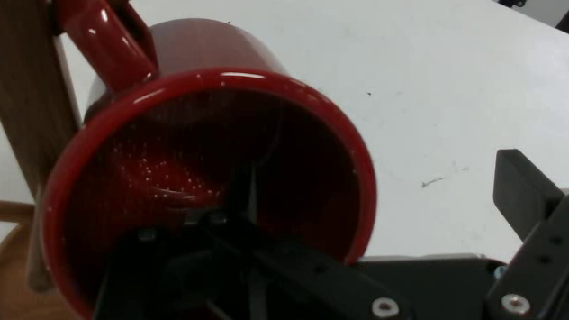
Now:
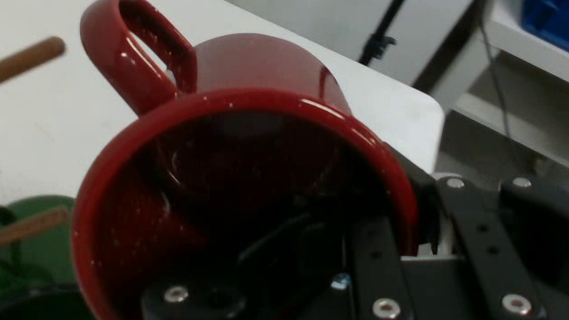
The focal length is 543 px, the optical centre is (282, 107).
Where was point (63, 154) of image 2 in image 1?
hidden
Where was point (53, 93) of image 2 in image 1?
hidden
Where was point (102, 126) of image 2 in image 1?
hidden
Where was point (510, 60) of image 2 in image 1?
out of view
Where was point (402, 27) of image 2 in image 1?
out of view
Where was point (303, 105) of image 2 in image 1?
moved
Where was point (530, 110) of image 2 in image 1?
out of view
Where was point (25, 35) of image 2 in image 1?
out of view
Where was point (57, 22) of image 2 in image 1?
out of view
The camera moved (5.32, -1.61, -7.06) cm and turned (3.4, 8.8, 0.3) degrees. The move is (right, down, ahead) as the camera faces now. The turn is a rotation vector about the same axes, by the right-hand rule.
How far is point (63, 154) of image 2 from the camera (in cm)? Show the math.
Match in image 1: hidden, so can't triangulate
Depth by eye ≈ 51.9 cm
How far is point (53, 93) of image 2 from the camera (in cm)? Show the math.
Match in image 1: hidden, so can't triangulate
Depth by eye ≈ 55.9 cm
